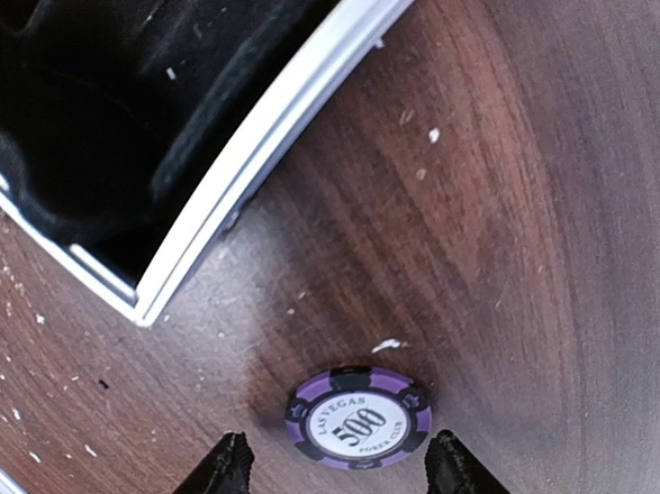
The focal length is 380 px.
Please tell me the depth of the point at (486, 423) as seen from the camera. In centimeters, please. Format: JSON Answer: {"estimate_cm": 9.7}
Which is at less depth: the point at (18, 418) or the point at (545, 249)? Format: JSON Answer: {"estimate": "point at (545, 249)"}
please estimate depth for the point at (142, 54)
In centimeters, please. Format: JSON Answer: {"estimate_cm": 6.1}
